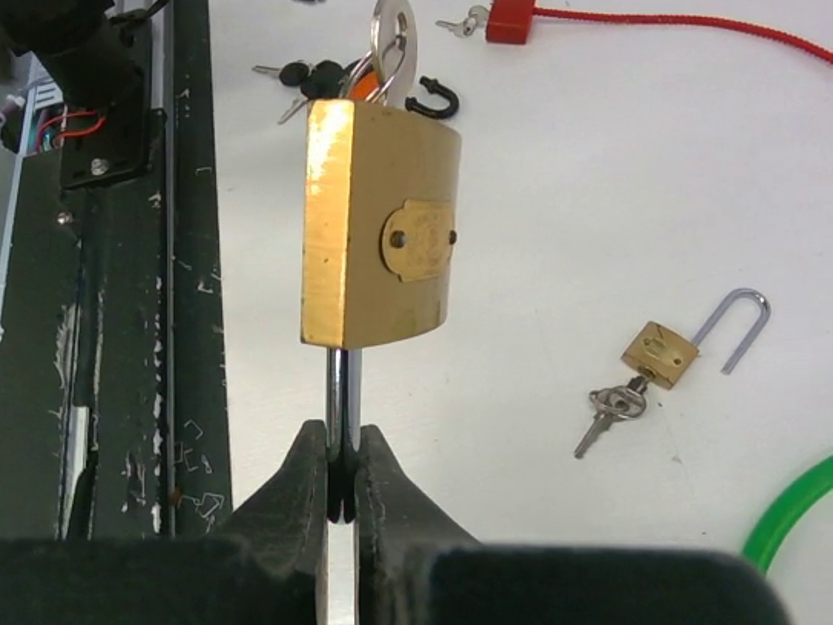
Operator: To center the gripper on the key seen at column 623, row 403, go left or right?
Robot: right
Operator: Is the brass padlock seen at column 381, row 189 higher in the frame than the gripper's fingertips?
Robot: yes
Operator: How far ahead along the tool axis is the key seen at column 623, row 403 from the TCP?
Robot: 10.7 cm
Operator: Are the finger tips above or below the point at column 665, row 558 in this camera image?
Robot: above
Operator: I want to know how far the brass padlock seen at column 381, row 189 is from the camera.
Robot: 9.8 cm
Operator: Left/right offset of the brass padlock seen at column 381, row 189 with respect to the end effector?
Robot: right: 0.6 cm
